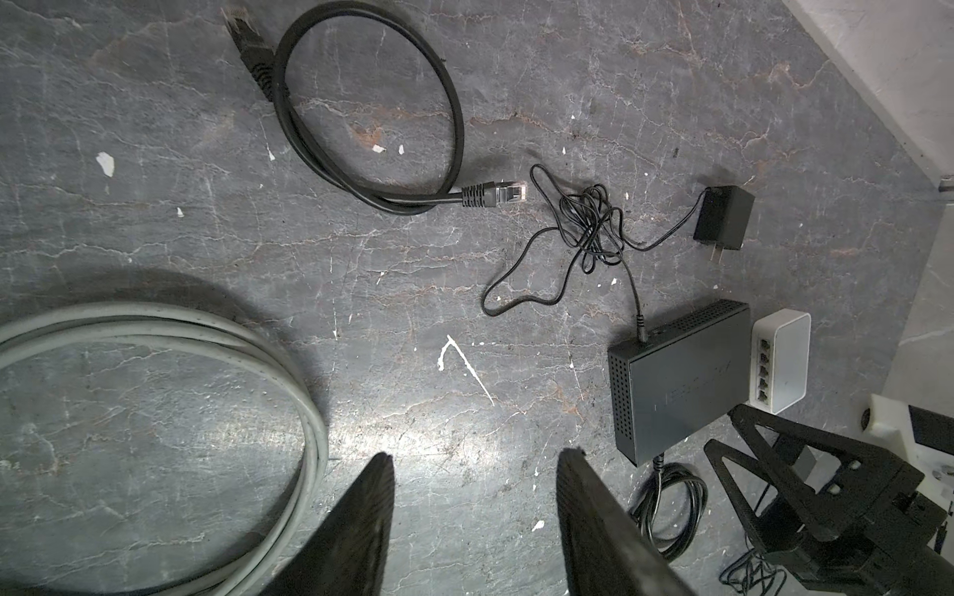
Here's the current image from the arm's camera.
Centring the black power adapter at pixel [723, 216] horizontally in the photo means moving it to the left.
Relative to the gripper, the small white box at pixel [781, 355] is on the right.
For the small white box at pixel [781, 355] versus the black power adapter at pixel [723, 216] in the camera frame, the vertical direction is down.
